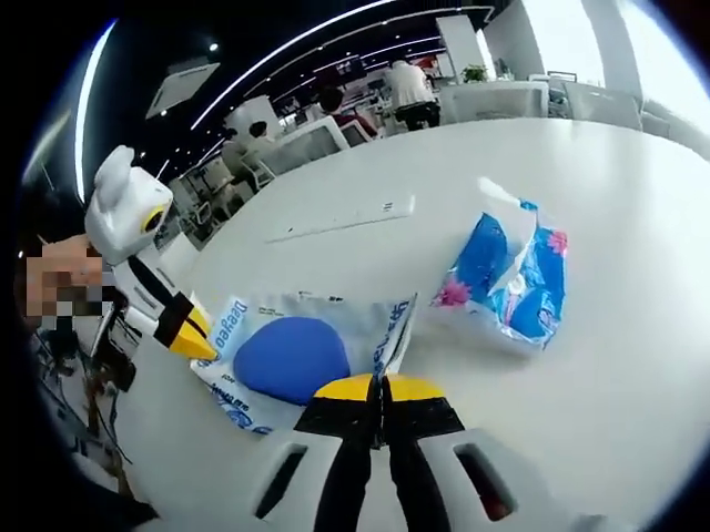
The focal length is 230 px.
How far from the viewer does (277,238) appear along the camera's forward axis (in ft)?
1.447

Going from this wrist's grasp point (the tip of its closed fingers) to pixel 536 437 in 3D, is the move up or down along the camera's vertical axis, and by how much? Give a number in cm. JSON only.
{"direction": "down", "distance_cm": 5.4}

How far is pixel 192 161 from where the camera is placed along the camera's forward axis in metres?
3.940

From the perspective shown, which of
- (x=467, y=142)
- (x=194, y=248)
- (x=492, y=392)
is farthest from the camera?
(x=194, y=248)

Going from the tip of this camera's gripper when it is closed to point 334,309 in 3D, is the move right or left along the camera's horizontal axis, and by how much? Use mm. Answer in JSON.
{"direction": "left", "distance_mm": 48}

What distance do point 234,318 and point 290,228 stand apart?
27.0 cm

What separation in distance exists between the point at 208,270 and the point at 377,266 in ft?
1.598

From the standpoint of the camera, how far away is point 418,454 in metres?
0.055

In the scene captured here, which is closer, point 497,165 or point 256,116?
point 497,165

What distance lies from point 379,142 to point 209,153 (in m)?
5.432

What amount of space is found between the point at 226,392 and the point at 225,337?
6.0cm

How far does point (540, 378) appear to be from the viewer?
123mm

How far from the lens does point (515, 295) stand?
5.62 inches

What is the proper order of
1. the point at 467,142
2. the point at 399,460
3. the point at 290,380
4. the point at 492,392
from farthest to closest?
the point at 467,142, the point at 290,380, the point at 492,392, the point at 399,460

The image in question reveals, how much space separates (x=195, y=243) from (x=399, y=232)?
15.094 feet

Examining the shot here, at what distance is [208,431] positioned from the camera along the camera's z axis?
0.562 feet

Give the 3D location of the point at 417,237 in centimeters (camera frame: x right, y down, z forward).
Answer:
(5.4, -4.0, 28.4)

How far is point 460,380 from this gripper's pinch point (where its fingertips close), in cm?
6.2

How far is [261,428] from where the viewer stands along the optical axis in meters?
0.152

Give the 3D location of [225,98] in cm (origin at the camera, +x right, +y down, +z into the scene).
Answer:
(-328.5, -381.3, 334.2)

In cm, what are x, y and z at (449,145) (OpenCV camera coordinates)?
(18.8, -30.9, 50.3)

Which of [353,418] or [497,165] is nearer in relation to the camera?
[353,418]

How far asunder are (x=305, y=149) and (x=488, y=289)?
3.494 feet

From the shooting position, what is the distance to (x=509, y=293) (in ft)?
0.466

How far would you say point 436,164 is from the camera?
17.11 inches

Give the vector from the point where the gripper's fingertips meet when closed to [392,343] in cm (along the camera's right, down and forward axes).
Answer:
(0.0, -1.0, 1.3)

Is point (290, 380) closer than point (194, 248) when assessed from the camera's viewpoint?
Yes
